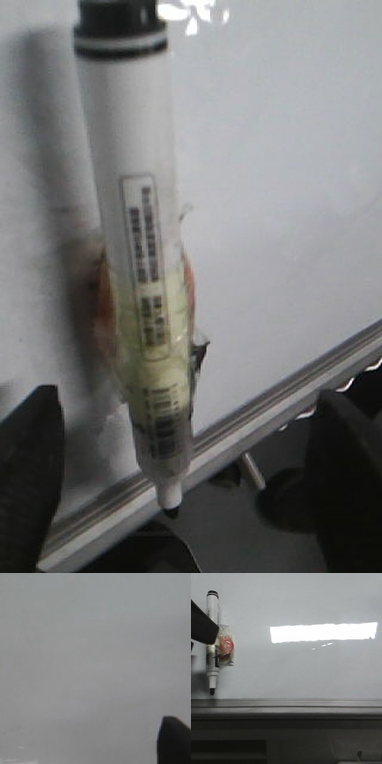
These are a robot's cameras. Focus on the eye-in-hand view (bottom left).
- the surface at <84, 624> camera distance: 0.263 m
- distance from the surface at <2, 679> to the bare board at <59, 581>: 0.085 m
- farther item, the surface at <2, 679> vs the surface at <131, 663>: The surface at <2, 679>
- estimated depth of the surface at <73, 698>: 0.264 m
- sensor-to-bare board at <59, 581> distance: 0.273 m
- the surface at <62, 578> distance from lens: 0.272 m
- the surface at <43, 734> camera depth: 0.273 m
